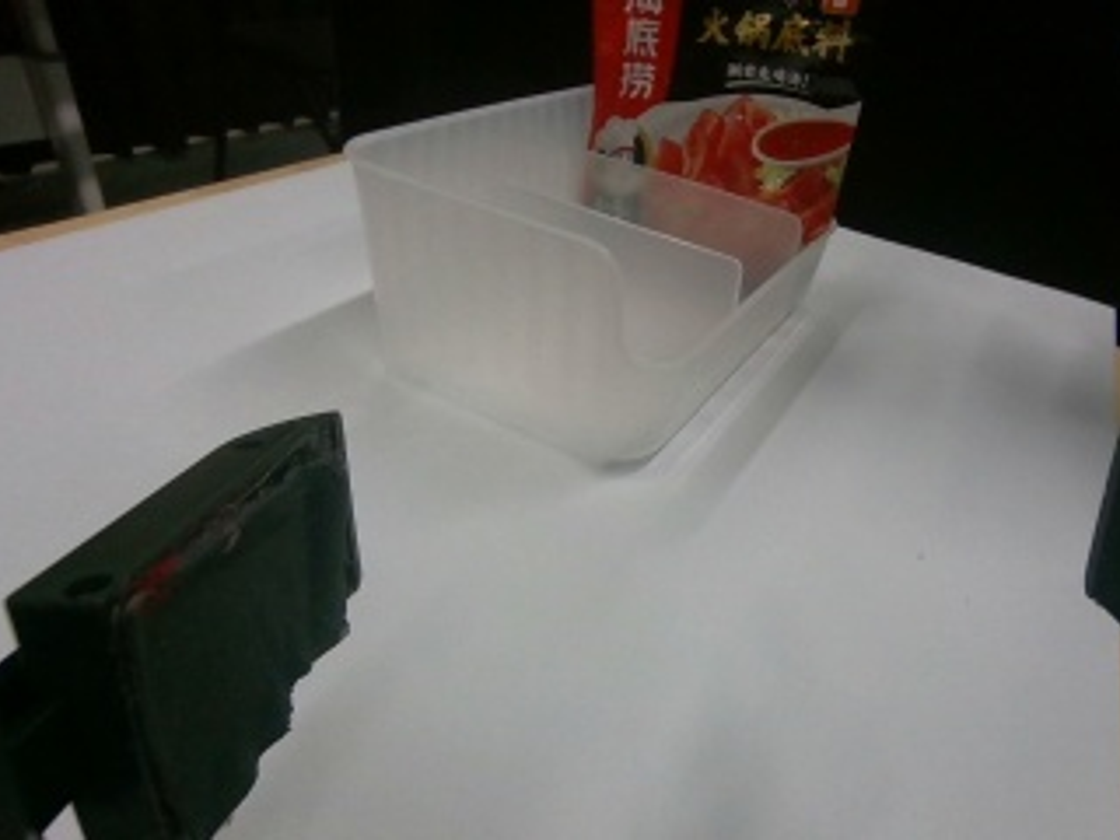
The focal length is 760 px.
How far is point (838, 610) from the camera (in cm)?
24.8
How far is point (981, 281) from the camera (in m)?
0.507
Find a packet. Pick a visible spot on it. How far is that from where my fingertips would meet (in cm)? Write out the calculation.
Where the fingertips would meet: at (720, 464), depth ≈ 11.2 cm
Packet: at (726, 85), depth ≈ 37.7 cm
Forward = object depth - fingertip depth = 37.7 - 11.2 = 26.5 cm
Right of the fingertips ≈ 2.8 cm
Down from the fingertips ≈ -17.3 cm
Total distance = √(forward² + right² + down²) = √(26.5² + 2.8² + (-17.3)²) = 31.8 cm
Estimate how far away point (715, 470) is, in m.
0.299
